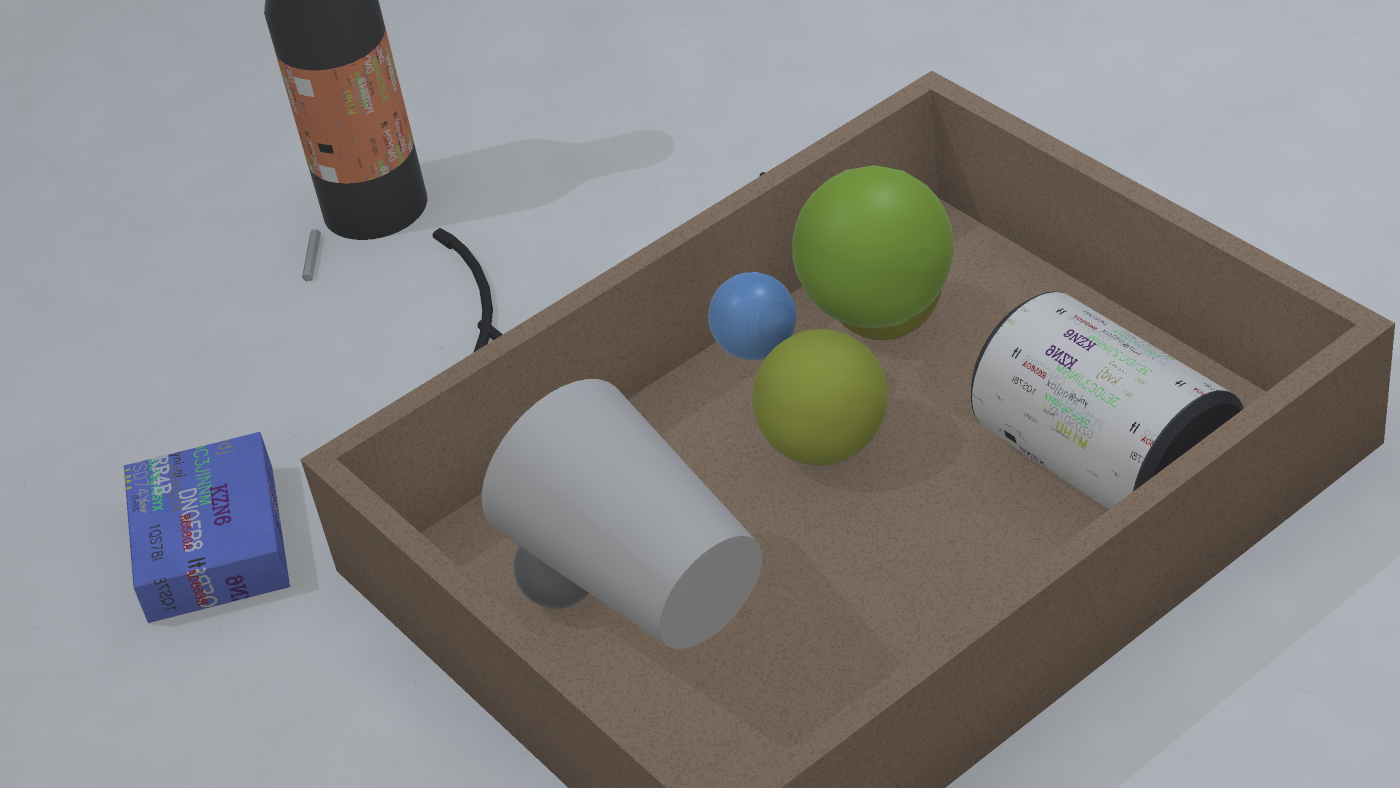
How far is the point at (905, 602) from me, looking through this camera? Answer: 109.5 cm.
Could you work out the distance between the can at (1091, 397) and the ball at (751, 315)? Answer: 17.1 cm.
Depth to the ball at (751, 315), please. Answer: 115.3 cm.
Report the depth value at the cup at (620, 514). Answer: 101.3 cm.
